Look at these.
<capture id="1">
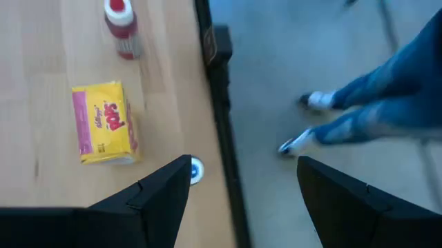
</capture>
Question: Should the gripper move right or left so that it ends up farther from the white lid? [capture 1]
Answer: Right.

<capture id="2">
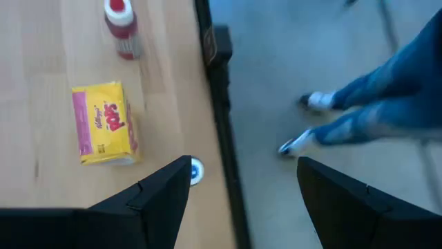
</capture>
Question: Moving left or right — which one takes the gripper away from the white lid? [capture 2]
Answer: Right.

